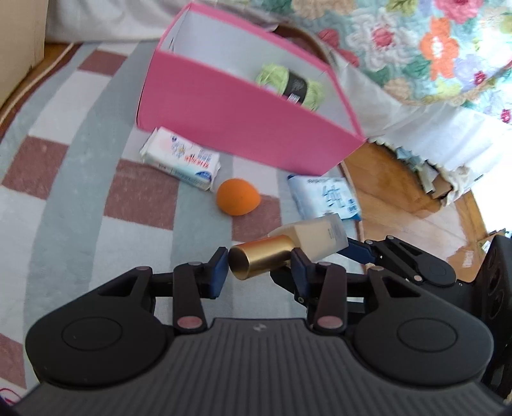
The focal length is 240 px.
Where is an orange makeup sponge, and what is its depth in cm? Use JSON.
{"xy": [237, 197], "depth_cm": 24.3}
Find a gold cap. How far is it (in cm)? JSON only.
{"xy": [251, 259], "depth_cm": 13.8}
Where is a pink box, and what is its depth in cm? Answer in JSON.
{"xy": [201, 91], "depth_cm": 21.8}
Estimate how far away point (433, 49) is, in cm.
33.1
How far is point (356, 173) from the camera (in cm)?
48.8
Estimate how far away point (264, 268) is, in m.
0.14
